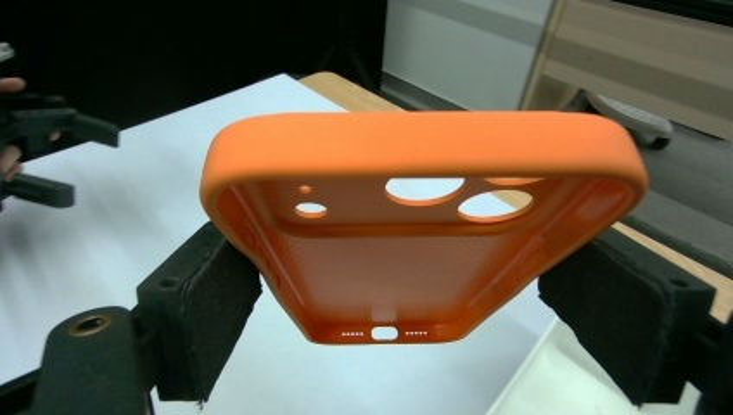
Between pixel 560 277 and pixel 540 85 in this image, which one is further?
pixel 540 85

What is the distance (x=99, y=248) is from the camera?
387mm

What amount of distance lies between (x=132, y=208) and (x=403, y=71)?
1.58 meters

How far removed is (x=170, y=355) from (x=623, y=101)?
58.45 inches

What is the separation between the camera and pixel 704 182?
142.3cm

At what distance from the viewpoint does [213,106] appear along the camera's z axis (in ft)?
1.96

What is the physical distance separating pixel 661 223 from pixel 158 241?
1.52 m

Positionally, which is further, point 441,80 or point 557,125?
point 441,80

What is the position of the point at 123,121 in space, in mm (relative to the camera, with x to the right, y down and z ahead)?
(-691, -243, 1064)

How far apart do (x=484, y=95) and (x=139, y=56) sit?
4.040 feet

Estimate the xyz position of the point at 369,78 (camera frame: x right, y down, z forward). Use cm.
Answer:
(1.4, -56.1, 164.3)

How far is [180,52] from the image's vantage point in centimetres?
108.1

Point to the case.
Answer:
(424, 225)

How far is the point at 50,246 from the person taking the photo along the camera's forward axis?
387mm

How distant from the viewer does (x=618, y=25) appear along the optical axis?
44.19 inches

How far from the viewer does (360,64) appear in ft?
5.31

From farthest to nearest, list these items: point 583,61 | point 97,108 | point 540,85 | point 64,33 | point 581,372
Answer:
point 540,85
point 583,61
point 97,108
point 64,33
point 581,372

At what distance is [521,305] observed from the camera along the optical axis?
0.35 meters
